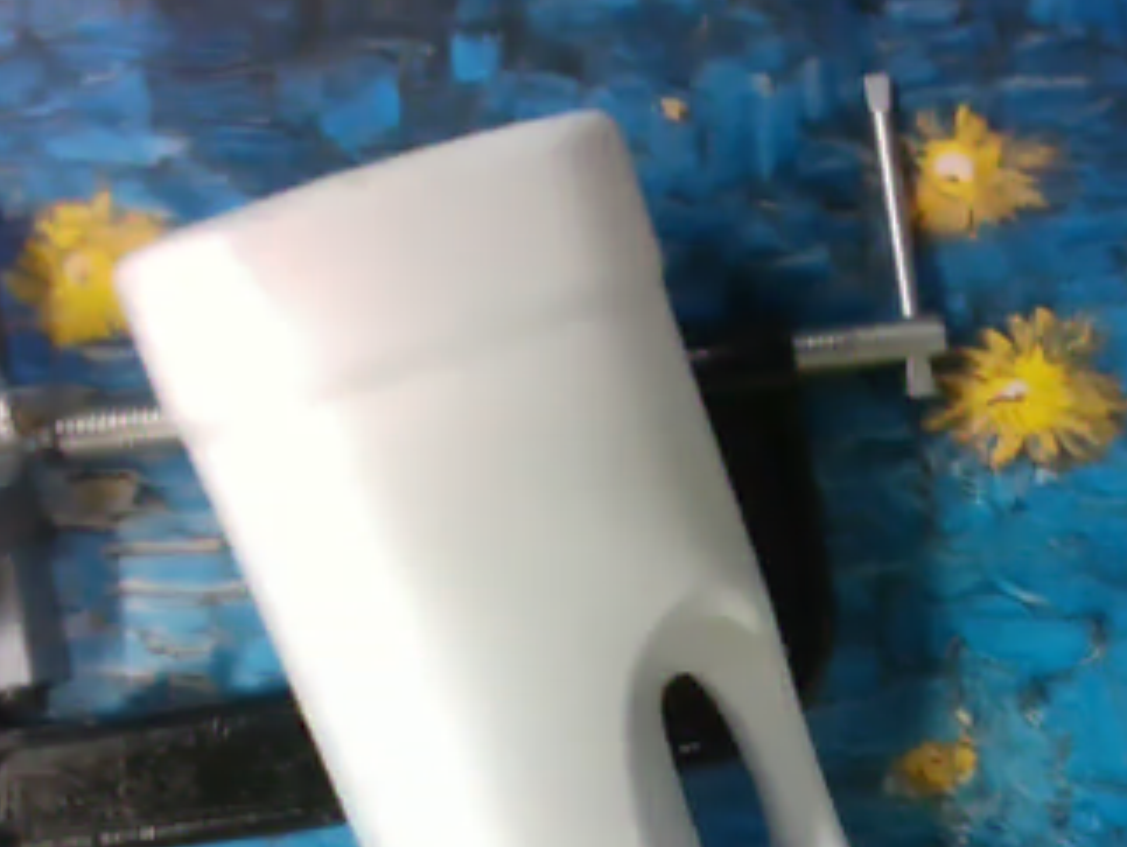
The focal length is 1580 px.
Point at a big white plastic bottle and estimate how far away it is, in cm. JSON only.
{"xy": [404, 323], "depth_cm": 35.5}
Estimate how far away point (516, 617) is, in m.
0.38
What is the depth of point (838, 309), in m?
0.48
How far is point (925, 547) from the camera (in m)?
0.49
